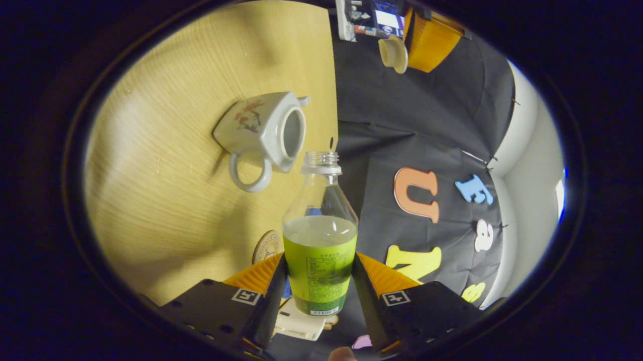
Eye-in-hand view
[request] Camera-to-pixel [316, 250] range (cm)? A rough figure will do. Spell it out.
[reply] ten centimetres
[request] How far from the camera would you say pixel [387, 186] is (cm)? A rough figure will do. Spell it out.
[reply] seventy-nine centimetres
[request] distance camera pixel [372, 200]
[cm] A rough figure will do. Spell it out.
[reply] seventy-five centimetres
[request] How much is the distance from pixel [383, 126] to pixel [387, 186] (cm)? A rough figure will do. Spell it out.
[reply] fifty-two centimetres
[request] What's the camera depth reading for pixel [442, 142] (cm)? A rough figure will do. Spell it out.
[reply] ninety-nine centimetres
